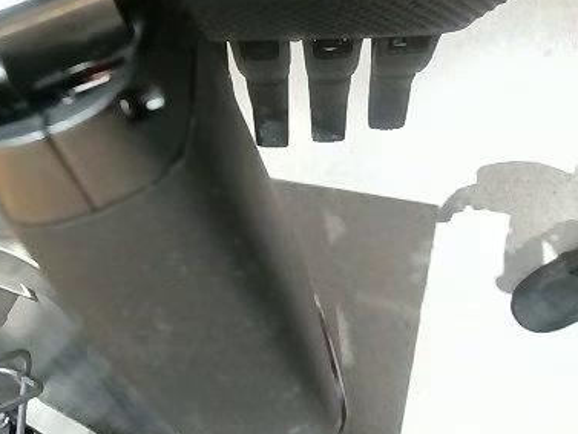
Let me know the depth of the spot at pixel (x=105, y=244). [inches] approx. 2.5 inches
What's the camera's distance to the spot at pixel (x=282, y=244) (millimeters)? approx. 83 millimeters
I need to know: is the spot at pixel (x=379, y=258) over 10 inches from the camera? yes
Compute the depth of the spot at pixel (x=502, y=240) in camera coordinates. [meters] approx. 0.577 meters
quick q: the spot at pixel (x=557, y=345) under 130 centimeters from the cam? yes
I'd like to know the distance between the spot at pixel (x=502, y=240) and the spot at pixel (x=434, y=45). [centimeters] approx. 51.0 centimeters
